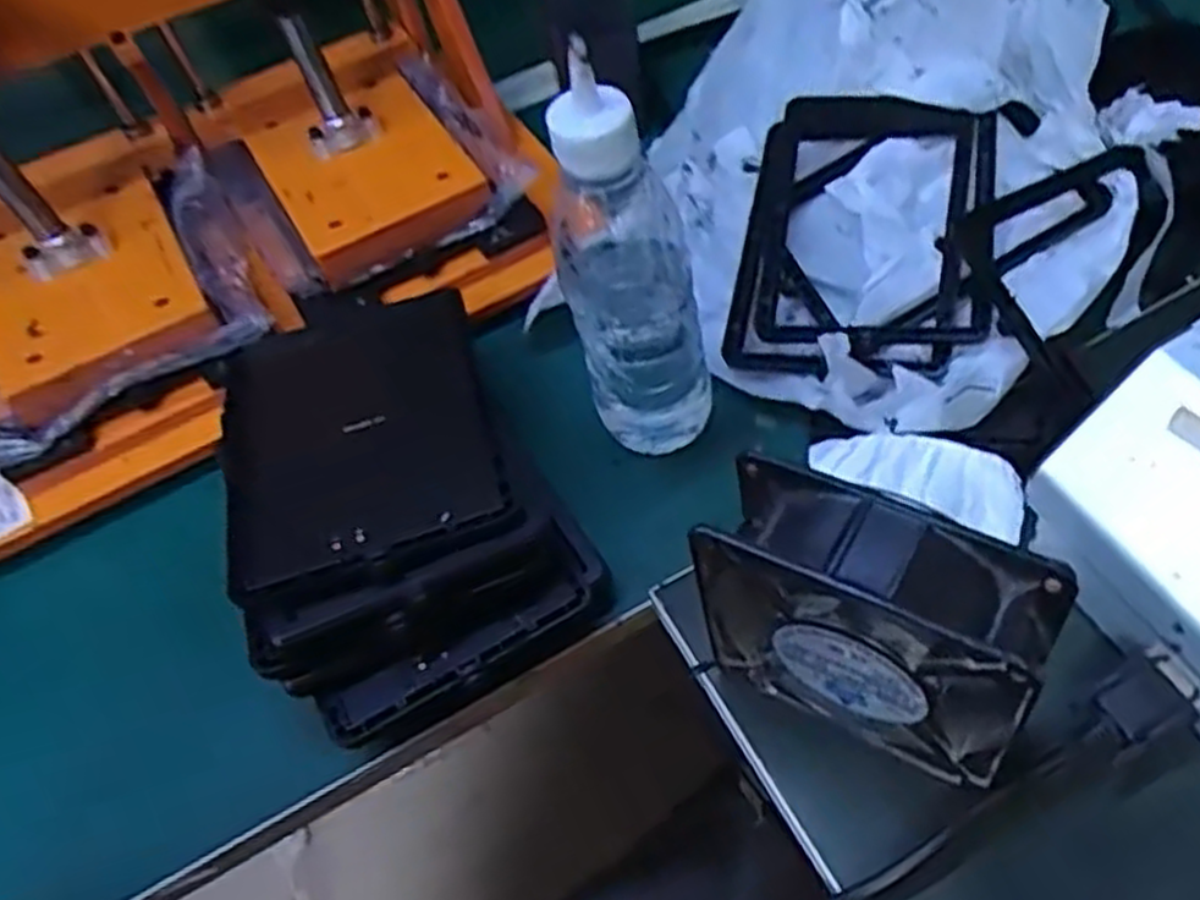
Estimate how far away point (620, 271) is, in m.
0.391
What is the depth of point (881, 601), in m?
0.323
